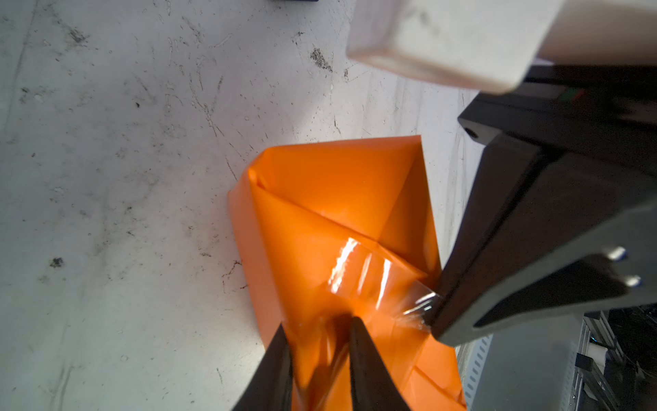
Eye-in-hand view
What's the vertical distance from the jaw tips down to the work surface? I'd estimate 123 millimeters.
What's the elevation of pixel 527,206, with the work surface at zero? Its height is 174 millimeters.
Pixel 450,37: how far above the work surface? It's 186 millimeters up.
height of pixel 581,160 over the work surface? It's 186 millimeters up.
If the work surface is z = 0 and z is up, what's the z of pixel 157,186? Its height is 0 millimeters.
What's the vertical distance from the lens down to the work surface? The camera is at 208 millimeters.
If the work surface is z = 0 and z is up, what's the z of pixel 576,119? Its height is 183 millimeters.
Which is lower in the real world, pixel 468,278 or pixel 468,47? Pixel 468,278 is lower.
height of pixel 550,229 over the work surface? It's 180 millimeters up.
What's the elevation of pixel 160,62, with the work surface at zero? Its height is 0 millimeters.
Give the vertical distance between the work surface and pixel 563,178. Its height is 182 millimeters.
